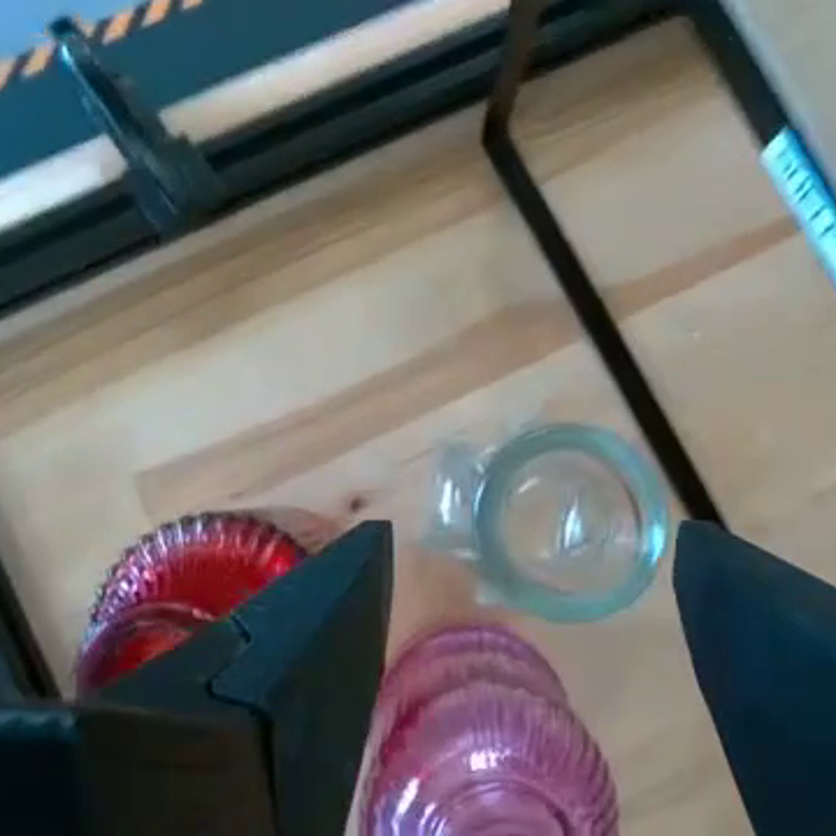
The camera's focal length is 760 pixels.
After spinning the image a full circle, would the blue label @ column 793, row 173 lie left or right of centre?
(A) right
(B) left
-> (A)
If a cover slid in from the right edge of the image, would the blue label @ column 793, row 173 be hidden after or before the pink ribbed vase @ column 488, row 767?
(A) before
(B) after
-> (A)
